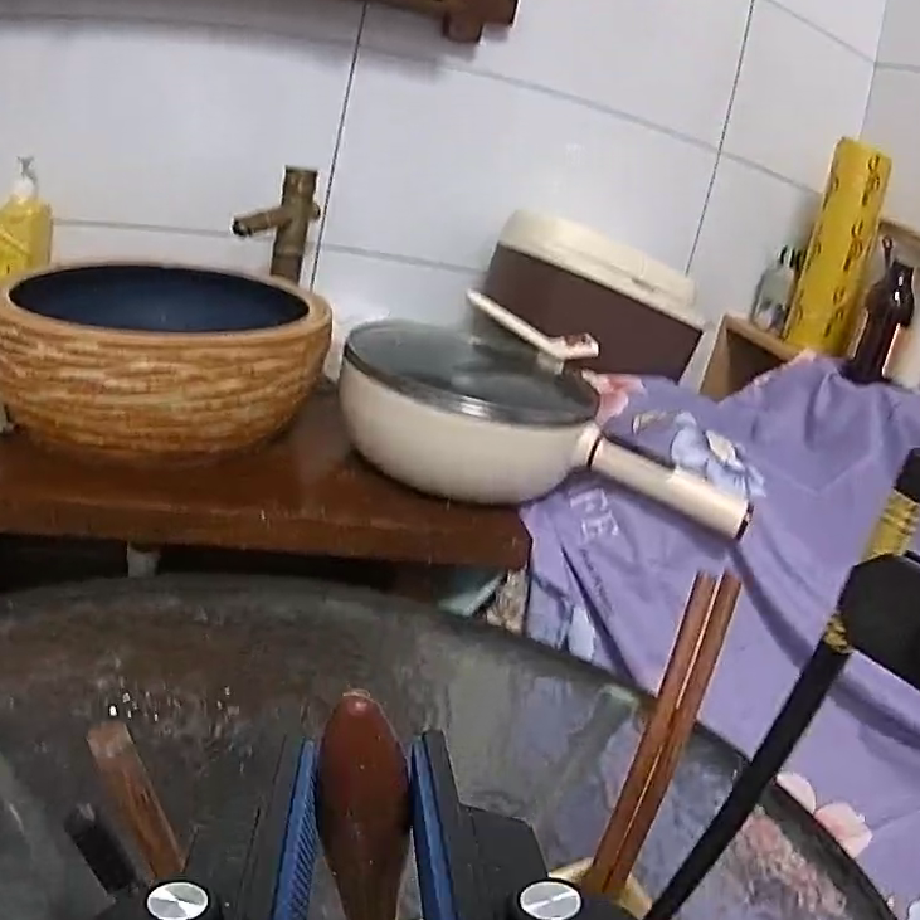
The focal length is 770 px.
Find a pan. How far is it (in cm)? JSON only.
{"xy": [471, 422], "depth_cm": 72.1}
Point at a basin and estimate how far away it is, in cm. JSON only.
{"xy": [142, 365], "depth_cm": 65.3}
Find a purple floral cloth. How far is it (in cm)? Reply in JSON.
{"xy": [821, 439], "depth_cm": 91.7}
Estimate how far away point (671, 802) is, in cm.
47.9
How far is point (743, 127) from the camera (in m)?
1.014
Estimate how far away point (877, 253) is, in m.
0.941
